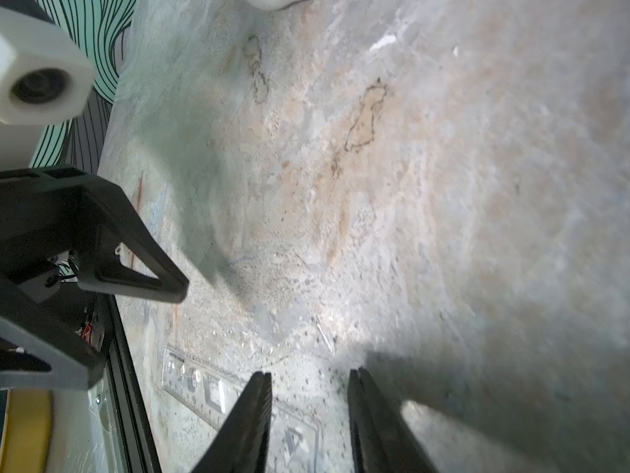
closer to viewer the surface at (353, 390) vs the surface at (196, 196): the surface at (353, 390)
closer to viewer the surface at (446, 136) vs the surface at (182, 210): the surface at (446, 136)
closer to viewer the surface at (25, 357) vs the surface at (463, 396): the surface at (463, 396)
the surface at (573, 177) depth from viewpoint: 6.6 cm
